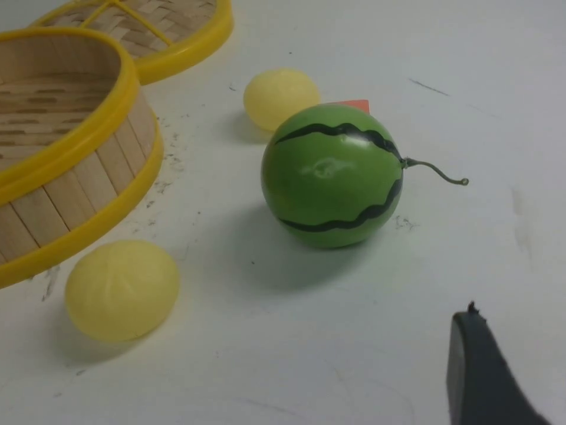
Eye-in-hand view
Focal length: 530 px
Estimate, in the real 3D scene, the distance from the spot at pixel (461, 251) to the spot at pixel (374, 87). (in centimeters)
=> about 19 centimeters
Give me the depth of the spot at pixel (461, 251). (in centimeters)
=> about 28 centimeters
Which one's nearer, the spot at pixel (260, 19) or the spot at pixel (55, 176)?
=> the spot at pixel (55, 176)
Of the spot at pixel (325, 290) and the spot at pixel (374, 87), which one is farther from the camera?
=> the spot at pixel (374, 87)
Depth estimate for the spot at pixel (411, 211), please. (in centimeters)
=> about 31 centimeters
What depth does the camera see the spot at pixel (266, 111) at (centimeters)?
=> about 38 centimeters
Q: distance between the spot at pixel (325, 290) and the spot at pixel (260, 19) (centimeters)?
=> about 37 centimeters
